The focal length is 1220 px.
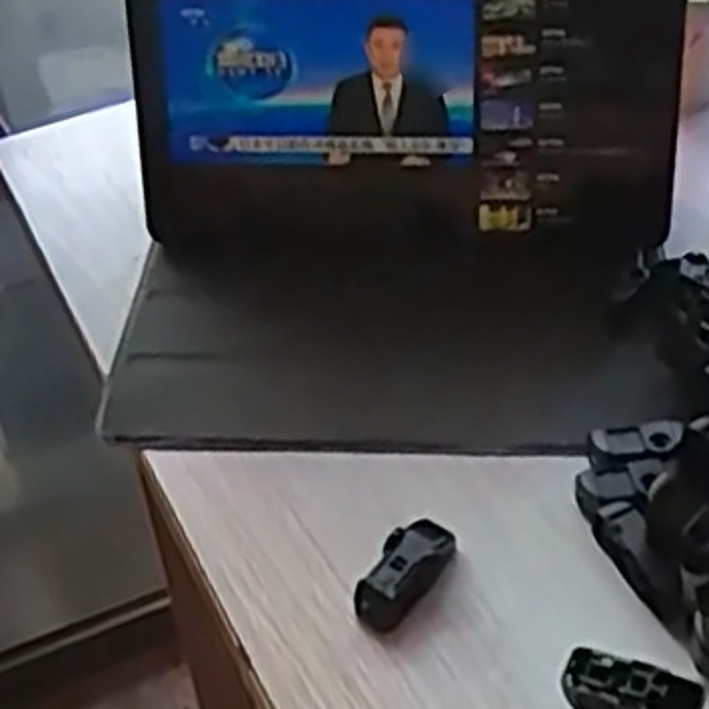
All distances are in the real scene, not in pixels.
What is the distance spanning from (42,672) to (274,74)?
0.91m

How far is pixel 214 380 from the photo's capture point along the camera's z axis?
0.56m

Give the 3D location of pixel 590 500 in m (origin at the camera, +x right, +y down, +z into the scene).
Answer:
(0.092, 0.057, 0.480)

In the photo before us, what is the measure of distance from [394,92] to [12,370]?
74.1 centimetres

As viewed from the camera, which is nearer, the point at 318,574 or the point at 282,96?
the point at 318,574

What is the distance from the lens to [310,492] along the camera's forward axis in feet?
1.67

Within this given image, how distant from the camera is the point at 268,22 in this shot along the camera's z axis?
1.802 ft

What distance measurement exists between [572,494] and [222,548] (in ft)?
0.46

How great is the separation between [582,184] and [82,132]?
0.890ft

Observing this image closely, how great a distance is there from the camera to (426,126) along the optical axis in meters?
0.58

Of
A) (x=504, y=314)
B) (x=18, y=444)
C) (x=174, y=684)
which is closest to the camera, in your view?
(x=504, y=314)

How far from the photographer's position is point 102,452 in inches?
58.62

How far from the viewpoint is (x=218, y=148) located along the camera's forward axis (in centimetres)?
58.4

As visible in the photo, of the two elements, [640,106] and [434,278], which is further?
[434,278]

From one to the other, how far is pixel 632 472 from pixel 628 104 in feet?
0.59

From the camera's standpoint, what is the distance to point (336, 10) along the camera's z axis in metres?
0.54

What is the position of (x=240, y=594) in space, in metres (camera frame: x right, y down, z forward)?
(-0.043, 0.090, 0.480)

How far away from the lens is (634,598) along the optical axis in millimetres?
458

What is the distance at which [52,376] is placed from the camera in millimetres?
1222

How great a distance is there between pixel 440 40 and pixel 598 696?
29.2cm

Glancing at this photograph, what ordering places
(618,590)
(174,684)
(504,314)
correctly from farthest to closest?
(174,684), (504,314), (618,590)

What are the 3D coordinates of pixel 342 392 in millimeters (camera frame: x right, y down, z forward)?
(-5, 17, 575)

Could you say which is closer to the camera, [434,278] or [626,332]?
[626,332]
